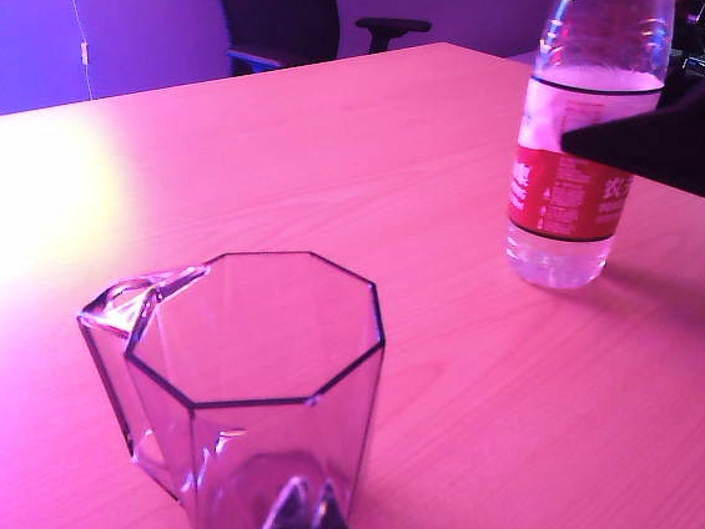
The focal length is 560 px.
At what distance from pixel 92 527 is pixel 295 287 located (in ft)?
0.425

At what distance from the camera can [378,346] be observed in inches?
6.60

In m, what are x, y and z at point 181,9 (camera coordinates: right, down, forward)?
(-0.538, -0.805, 1.832)

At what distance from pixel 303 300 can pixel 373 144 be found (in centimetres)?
39.9

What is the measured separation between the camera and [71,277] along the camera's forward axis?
37.9 cm

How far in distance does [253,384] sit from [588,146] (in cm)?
21.4

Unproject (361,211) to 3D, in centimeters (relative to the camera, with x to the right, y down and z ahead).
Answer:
(0.7, -4.4, 46.5)

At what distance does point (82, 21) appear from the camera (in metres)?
1.682

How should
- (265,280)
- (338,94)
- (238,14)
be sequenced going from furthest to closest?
1. (238,14)
2. (338,94)
3. (265,280)

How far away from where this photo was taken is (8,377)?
30.3cm

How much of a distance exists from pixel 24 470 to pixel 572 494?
241 mm

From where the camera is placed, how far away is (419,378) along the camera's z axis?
0.303 meters

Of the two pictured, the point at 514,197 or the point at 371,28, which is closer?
the point at 514,197

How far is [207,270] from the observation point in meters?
0.208

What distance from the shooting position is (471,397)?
29.1 centimetres

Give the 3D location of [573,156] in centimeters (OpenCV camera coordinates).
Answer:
(12.4, -6.0, 31.6)

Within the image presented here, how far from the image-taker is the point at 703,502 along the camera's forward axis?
24.1 cm

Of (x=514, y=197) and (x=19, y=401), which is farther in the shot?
(x=514, y=197)

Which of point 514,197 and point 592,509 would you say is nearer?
point 592,509

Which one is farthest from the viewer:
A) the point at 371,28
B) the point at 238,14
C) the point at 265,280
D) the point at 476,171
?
the point at 371,28

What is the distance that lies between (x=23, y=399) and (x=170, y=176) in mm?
269

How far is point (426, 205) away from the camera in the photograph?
0.476 m

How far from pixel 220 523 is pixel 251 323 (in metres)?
0.072
